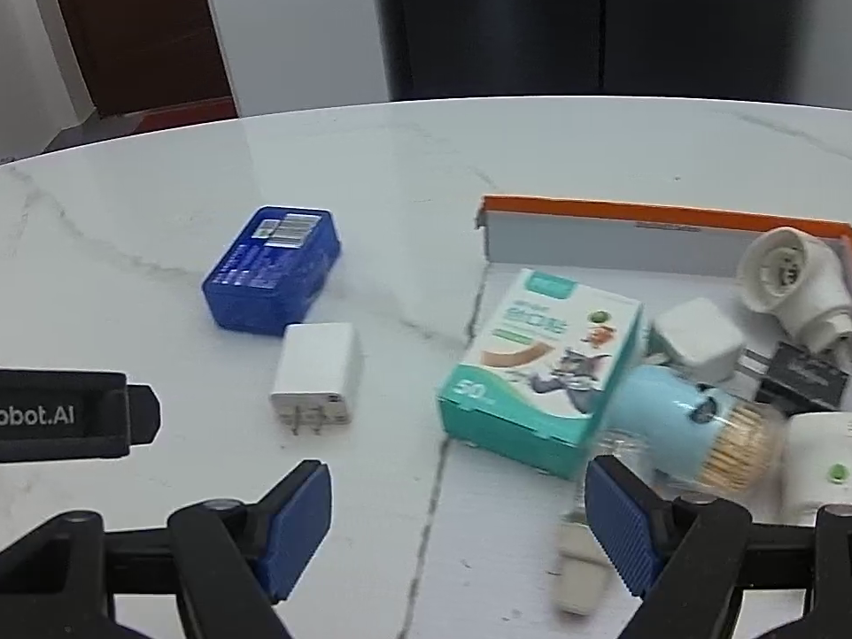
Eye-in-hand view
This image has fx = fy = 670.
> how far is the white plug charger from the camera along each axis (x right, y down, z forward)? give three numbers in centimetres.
[-7.0, 3.1, 32.8]
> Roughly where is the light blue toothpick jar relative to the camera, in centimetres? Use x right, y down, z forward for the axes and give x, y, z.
[10.1, 4.7, 26.0]
